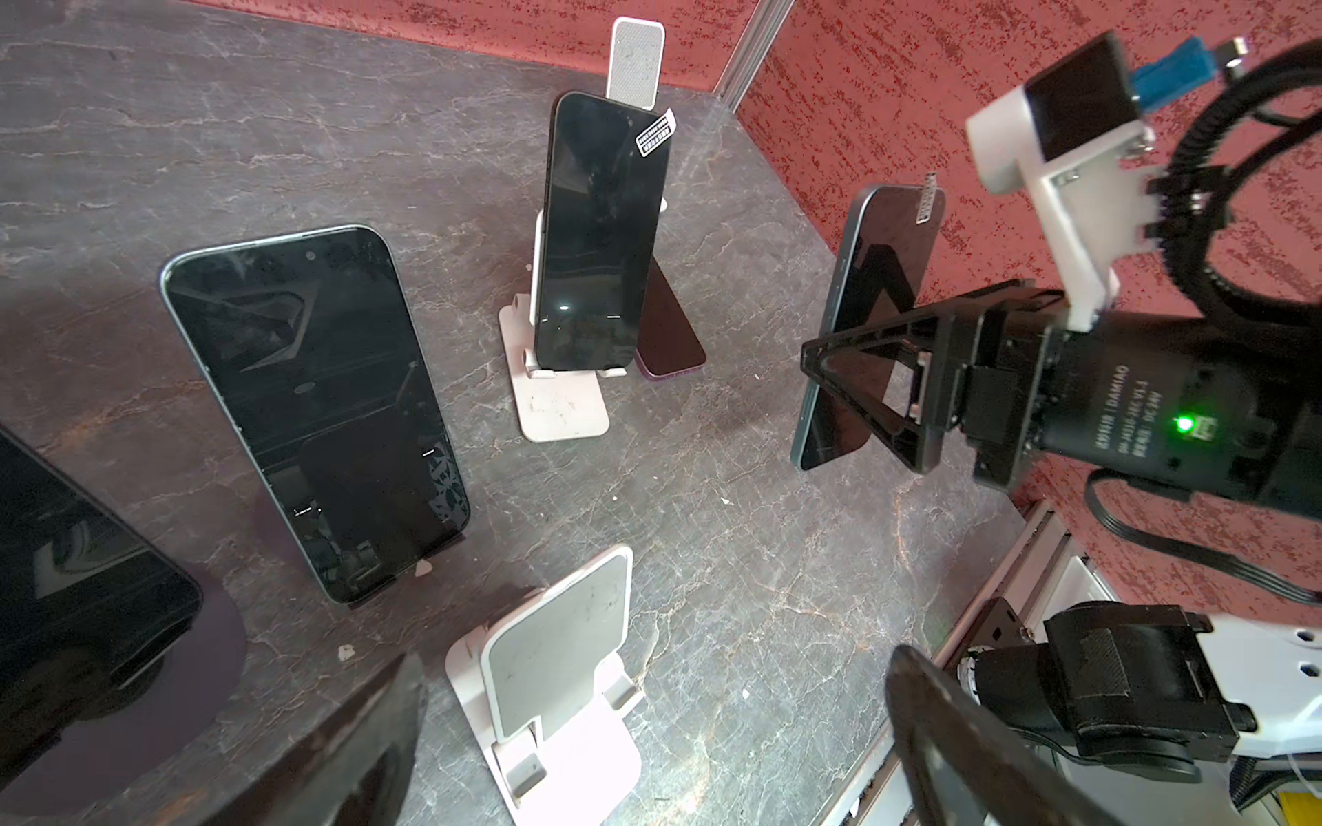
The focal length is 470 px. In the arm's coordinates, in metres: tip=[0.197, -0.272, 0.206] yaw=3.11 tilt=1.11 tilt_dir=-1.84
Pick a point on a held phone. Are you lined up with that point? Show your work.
Held phone: pixel (885, 286)
Spot straight below the gripper: (529, 705)
Offset right in the picture ≈ 0.132 m
Offset up in the picture ≈ 0.170 m
Picture right, in the arm's axes = (cos(yaw), sin(yaw)) = (cos(3.11), sin(3.11)) = (-1.000, 0.032)
Picture up, in the arm's axes = (-sin(yaw), cos(yaw)) = (-0.032, -1.000)
Move = offset right × picture right + offset up × picture up = 0.132 × (-1.000, 0.032) + 0.170 × (-0.032, -1.000) = (-0.137, -0.166) m
New position = tip + move = (0.197, -0.272) + (-0.137, -0.166) = (0.060, -0.438) m
Distance to move = √((-0.137)² + (-0.166)²) = 0.215 m
Lined up (within 0.02 m)? 0.215 ≥ 0.02, so no
